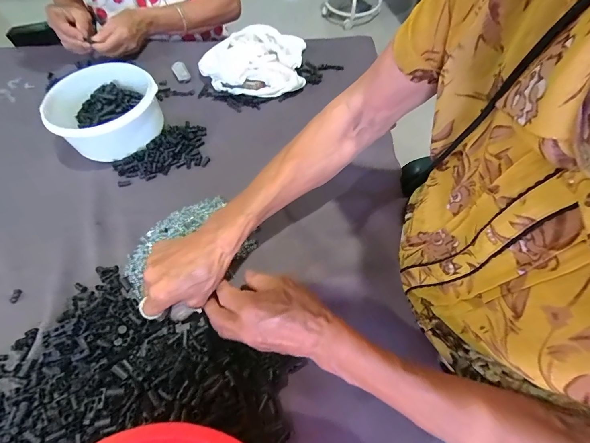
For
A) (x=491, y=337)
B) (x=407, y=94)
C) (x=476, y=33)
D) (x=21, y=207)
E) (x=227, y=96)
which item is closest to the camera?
(x=476, y=33)

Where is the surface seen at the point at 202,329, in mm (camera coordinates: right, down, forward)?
(-103, 120, 341)

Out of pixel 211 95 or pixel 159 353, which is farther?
pixel 211 95

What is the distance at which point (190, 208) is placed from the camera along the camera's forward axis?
0.43 meters

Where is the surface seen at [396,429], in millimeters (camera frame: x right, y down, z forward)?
(98, 202, 300)

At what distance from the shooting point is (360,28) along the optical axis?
1.67 meters

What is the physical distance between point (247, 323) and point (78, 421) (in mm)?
196

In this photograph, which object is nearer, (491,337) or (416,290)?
(491,337)

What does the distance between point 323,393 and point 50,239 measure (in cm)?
40.9

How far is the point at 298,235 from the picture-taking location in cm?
41.8

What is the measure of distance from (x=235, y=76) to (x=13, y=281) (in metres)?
0.45

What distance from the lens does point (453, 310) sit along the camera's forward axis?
30.0 cm

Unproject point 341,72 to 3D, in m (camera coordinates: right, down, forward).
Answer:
(0.090, -0.292, 0.605)

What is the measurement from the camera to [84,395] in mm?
310

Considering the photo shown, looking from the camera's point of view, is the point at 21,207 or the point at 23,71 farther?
the point at 23,71

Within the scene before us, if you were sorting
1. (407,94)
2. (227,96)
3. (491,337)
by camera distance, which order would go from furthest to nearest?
(227,96) > (407,94) > (491,337)

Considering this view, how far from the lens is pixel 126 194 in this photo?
0.46 meters

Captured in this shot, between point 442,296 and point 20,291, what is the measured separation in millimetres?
497

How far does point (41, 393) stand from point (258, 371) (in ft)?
0.73

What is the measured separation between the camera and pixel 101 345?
1.088 feet

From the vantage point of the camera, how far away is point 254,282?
324 mm

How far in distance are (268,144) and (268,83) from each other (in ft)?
0.39

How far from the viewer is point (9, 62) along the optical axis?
646 millimetres
